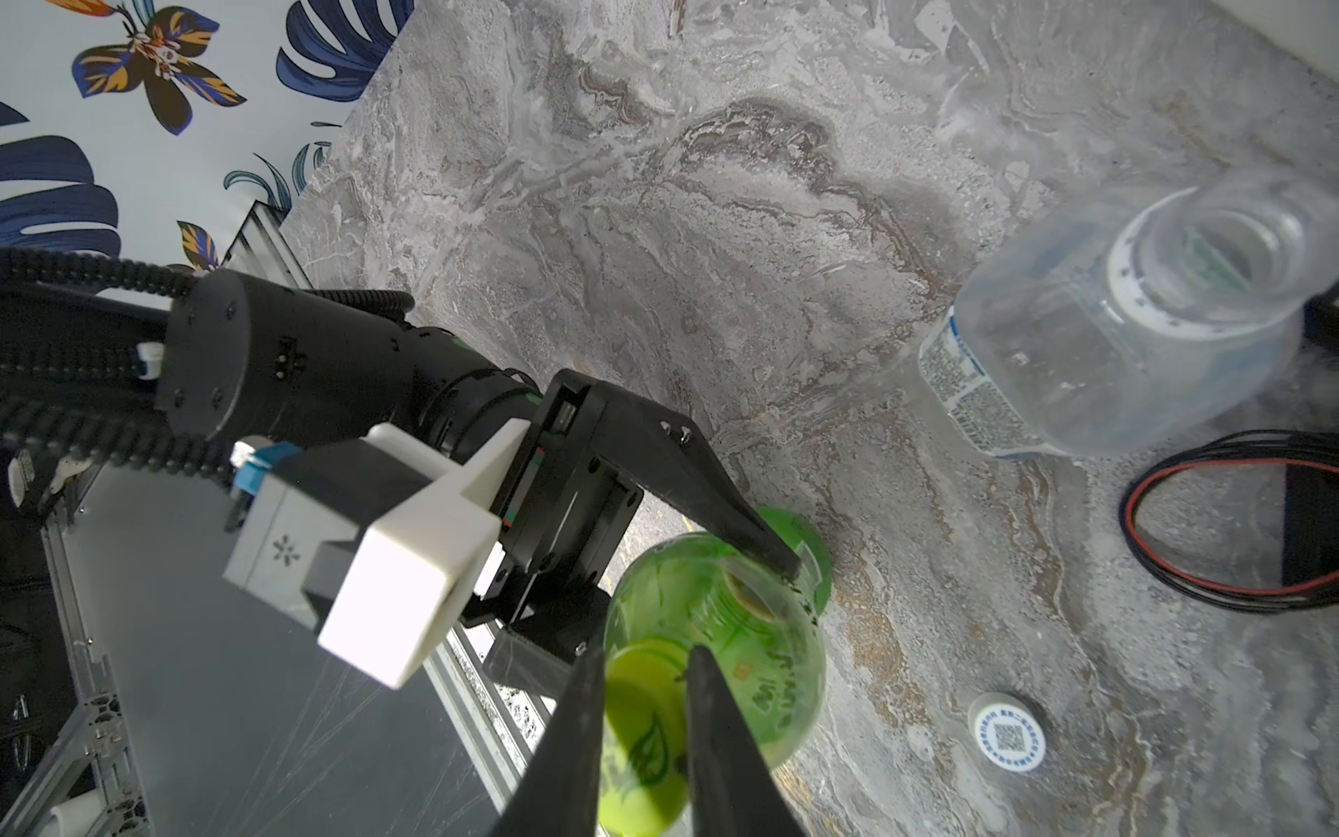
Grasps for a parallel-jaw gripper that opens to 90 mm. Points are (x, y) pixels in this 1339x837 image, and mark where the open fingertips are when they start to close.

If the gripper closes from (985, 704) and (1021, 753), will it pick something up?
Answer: No

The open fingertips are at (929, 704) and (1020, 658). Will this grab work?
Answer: No

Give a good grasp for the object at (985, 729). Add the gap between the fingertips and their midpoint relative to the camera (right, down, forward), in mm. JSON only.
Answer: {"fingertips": [[958, 750], [1053, 705]], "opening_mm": 51, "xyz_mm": [185, 154, 242]}

